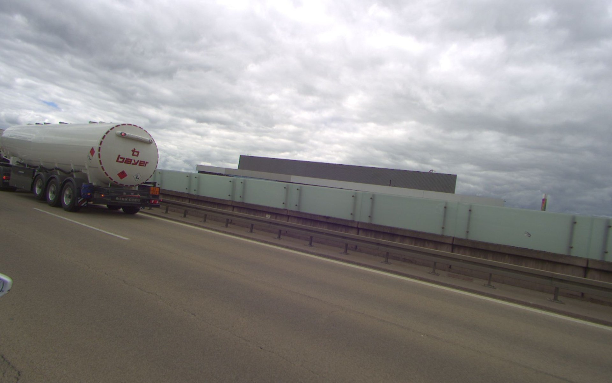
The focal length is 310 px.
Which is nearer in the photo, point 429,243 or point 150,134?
point 429,243

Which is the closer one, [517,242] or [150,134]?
[517,242]

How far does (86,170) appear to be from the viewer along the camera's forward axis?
11.4 metres

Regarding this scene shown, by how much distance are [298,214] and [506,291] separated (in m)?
6.99

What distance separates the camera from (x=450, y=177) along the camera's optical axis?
69.4 m

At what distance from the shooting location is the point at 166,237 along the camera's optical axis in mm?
8816

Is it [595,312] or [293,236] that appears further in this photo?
[293,236]

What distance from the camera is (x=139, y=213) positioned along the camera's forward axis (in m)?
12.7

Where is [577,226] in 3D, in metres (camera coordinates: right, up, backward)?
(6.72, -0.64, -7.84)

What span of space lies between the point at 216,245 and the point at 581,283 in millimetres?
8633

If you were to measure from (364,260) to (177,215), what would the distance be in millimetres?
9715

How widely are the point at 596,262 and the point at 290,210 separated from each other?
8990mm

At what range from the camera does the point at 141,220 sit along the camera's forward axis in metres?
11.8

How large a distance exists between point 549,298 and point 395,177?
68802mm

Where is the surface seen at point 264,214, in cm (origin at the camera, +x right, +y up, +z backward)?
(-178, -56, -1304)

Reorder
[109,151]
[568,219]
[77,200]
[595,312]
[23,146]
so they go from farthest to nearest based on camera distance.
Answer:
1. [23,146]
2. [77,200]
3. [109,151]
4. [568,219]
5. [595,312]

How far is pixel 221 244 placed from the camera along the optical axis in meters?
8.88

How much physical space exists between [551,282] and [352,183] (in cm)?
6365

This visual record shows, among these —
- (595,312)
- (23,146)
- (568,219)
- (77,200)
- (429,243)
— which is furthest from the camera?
(23,146)

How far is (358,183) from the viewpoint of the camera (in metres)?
77.7

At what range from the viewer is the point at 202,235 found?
1013cm

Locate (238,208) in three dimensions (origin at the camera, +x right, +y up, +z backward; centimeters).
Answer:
(-301, -35, -1380)

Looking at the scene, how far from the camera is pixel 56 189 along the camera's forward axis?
11802 mm
